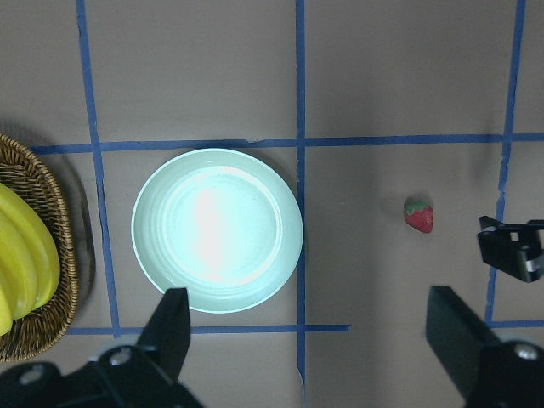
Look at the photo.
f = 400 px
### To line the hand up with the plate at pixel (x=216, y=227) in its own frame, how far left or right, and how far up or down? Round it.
left 4 inches and down 2 inches

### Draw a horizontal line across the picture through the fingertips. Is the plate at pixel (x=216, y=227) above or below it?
above

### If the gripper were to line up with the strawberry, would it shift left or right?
right

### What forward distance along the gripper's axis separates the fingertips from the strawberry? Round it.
12 inches

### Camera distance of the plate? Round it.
19 inches

